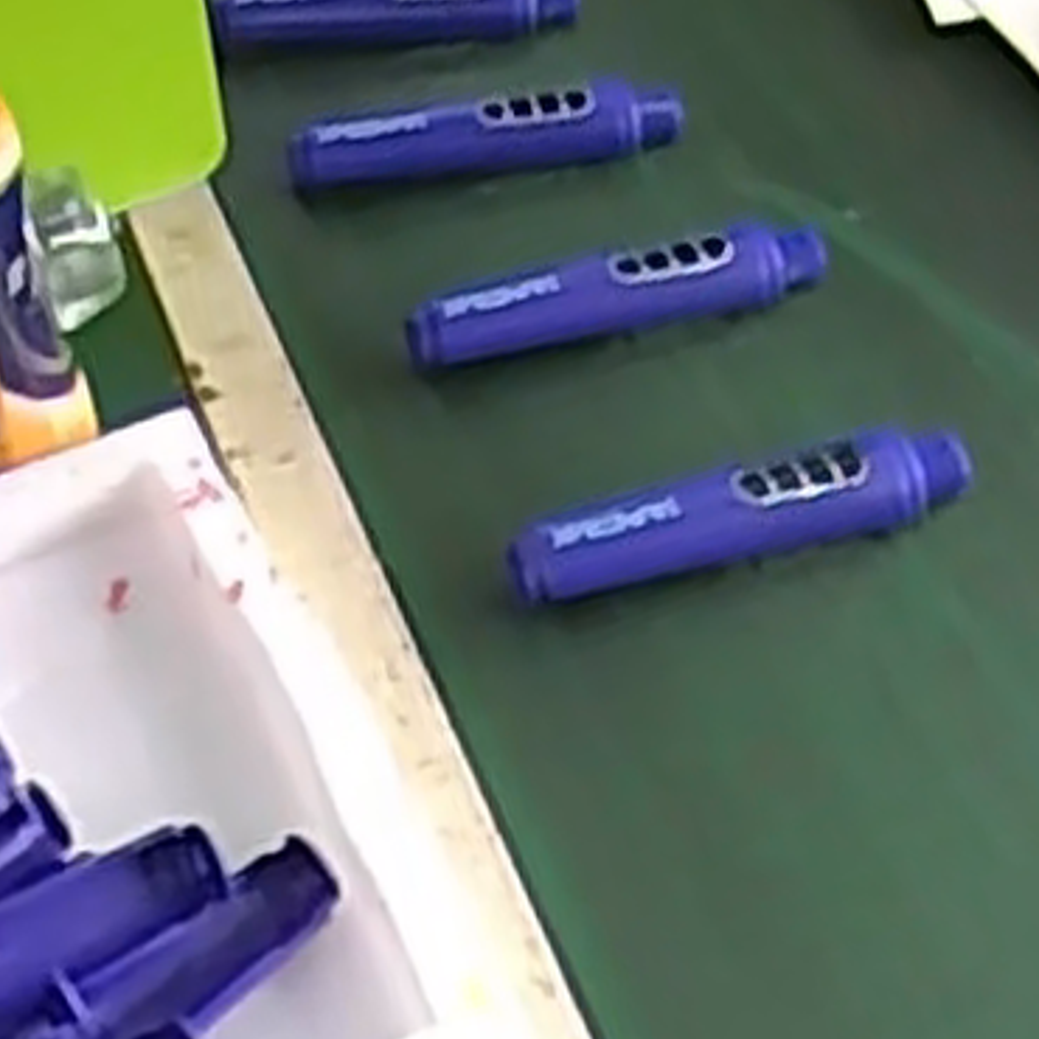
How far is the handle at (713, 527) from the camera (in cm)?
78.0
